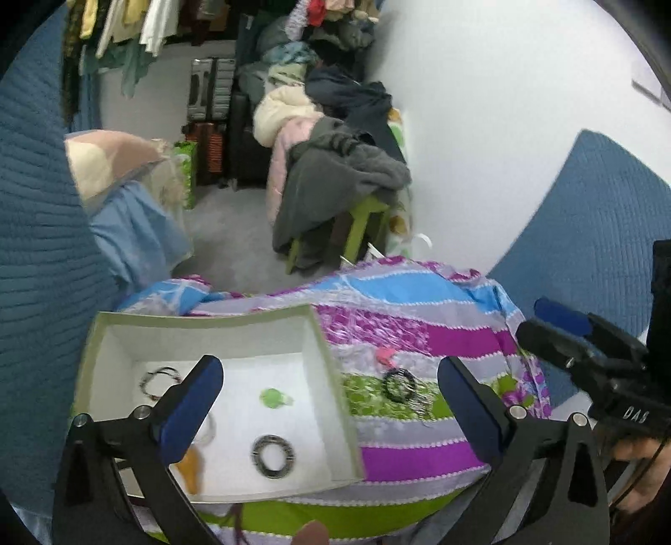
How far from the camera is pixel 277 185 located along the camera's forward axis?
107.9cm

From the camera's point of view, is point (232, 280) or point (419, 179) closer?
point (419, 179)

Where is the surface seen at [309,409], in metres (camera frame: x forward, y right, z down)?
(0.284, -0.025, 0.154)

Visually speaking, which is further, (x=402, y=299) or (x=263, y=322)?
(x=402, y=299)

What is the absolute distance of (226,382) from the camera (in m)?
0.286

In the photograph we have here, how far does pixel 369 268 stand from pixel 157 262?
1.458 ft

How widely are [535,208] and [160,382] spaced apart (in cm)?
74.9

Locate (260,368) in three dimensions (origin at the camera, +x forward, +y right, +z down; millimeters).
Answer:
(308, -89, 111)

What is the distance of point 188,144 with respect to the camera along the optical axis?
1061mm

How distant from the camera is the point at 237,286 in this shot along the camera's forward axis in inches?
37.46

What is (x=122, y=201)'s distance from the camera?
33.2 cm

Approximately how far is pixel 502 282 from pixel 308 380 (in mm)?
468

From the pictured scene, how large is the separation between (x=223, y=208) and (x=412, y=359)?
51.39 inches

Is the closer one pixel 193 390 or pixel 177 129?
pixel 193 390

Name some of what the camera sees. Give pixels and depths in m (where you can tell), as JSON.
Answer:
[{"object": "white open box", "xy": [323, 356], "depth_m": 0.242}, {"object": "black bracelet", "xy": [400, 385]}, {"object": "pink clip", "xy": [386, 356], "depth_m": 0.356}, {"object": "green clip", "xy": [274, 398], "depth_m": 0.282}, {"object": "silver hoop", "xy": [208, 429]}, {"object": "beaded bracelet", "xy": [161, 379]}]

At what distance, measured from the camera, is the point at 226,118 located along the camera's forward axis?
46.81 inches

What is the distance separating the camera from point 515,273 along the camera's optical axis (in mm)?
457

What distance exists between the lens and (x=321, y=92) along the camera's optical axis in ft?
2.789
